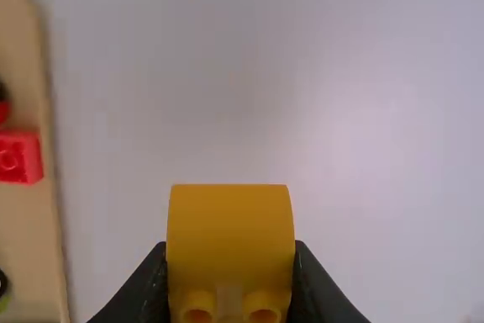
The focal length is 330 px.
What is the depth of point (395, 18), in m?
0.181
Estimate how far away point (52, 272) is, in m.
0.262
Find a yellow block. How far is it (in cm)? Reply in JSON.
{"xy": [230, 240], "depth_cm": 8.1}
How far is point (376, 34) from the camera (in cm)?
18.4
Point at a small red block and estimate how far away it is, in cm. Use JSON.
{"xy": [12, 157], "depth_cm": 21.2}
